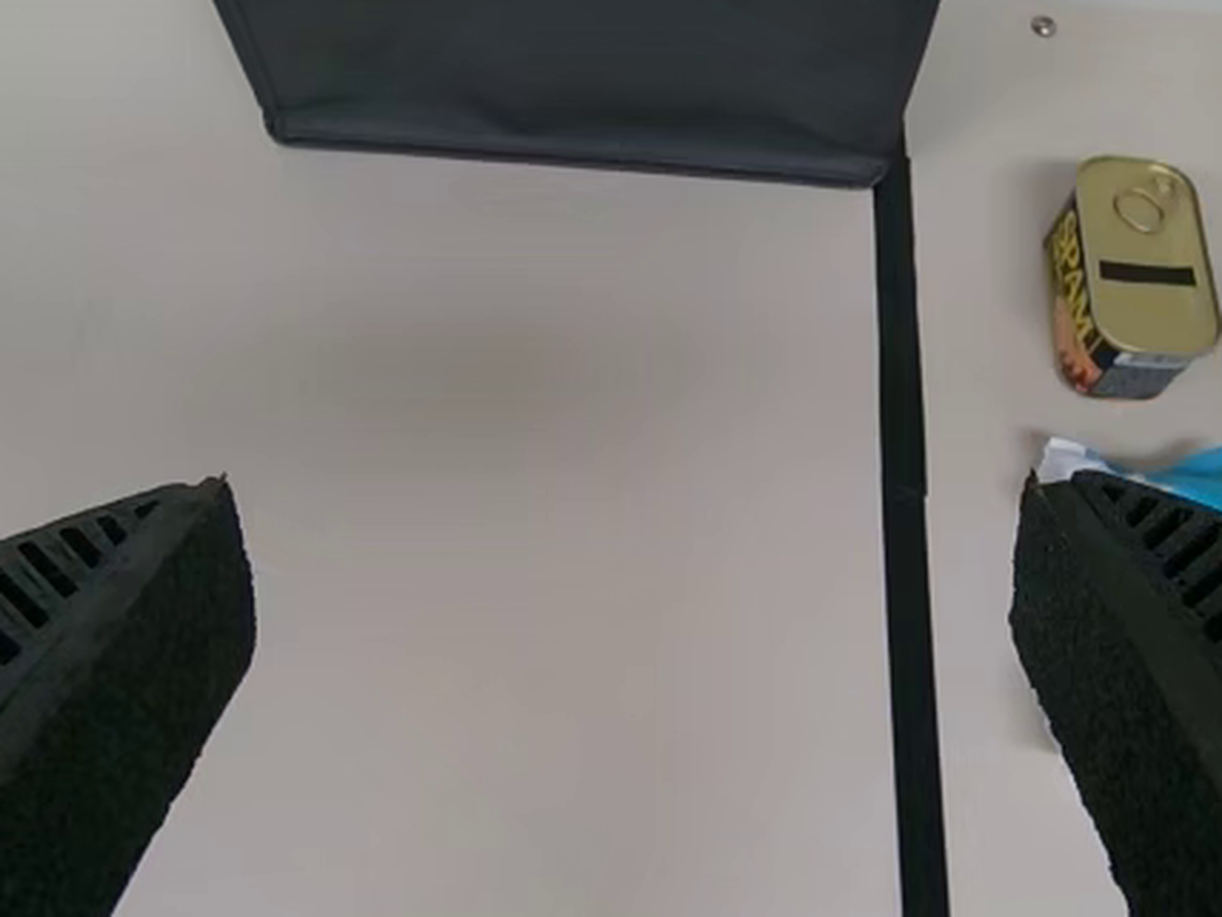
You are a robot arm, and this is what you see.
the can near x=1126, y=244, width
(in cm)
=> Measured across, the can near x=1126, y=244 comes to 6.4 centimetres.
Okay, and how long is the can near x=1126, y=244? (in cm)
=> The physical length of the can near x=1126, y=244 comes to roughly 10.9 centimetres.
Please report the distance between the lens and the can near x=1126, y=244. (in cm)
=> In camera coordinates, the can near x=1126, y=244 has a depth of 48.2 centimetres.
